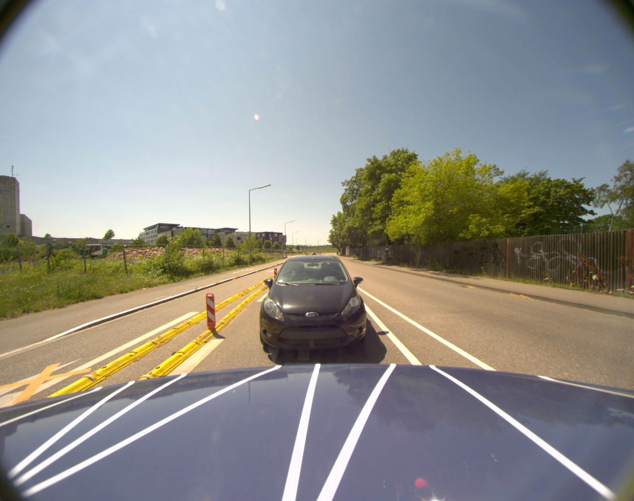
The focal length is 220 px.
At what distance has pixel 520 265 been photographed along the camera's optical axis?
10.3 metres

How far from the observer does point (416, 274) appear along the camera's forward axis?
49.0ft

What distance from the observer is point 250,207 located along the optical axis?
24.4 m

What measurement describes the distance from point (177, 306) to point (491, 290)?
1178cm

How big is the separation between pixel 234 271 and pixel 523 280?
18327 millimetres

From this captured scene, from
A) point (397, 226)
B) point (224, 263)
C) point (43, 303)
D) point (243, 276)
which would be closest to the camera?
point (43, 303)

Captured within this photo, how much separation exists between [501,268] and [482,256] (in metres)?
1.34

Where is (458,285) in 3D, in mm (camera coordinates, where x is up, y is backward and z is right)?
(-1566, -10799, 6815)

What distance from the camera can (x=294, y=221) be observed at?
53.0 m

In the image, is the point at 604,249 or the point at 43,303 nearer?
the point at 43,303

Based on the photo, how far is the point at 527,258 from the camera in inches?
393

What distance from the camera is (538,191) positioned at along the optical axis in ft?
152

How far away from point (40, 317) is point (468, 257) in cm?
1814

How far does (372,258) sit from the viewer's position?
32.3 metres

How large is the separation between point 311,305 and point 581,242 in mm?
10750

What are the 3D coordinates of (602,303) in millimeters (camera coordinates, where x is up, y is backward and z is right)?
(-1504, -6628, 8475)

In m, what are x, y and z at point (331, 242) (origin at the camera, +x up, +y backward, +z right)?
(3.14, -68.90, 4.18)

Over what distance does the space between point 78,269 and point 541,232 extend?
6729 centimetres

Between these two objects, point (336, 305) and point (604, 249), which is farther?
point (604, 249)

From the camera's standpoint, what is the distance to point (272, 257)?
122ft

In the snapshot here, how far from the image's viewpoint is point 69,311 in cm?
641

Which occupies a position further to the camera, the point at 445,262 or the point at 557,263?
the point at 445,262

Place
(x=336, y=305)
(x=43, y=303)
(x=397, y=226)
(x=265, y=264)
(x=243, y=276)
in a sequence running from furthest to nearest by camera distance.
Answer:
(x=265, y=264)
(x=397, y=226)
(x=243, y=276)
(x=43, y=303)
(x=336, y=305)
